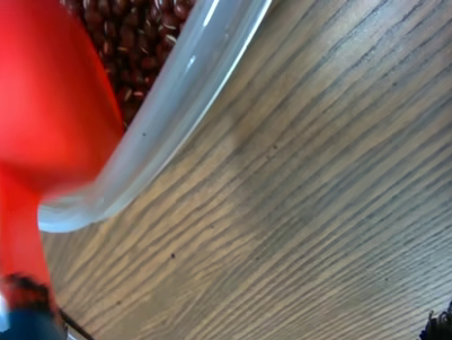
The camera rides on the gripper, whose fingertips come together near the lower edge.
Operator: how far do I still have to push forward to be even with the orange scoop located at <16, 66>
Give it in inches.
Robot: 1.2 inches.
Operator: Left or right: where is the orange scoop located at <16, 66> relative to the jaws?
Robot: Left.
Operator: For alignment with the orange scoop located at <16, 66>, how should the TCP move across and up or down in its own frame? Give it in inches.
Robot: Left 2.4 inches and up 2.5 inches.
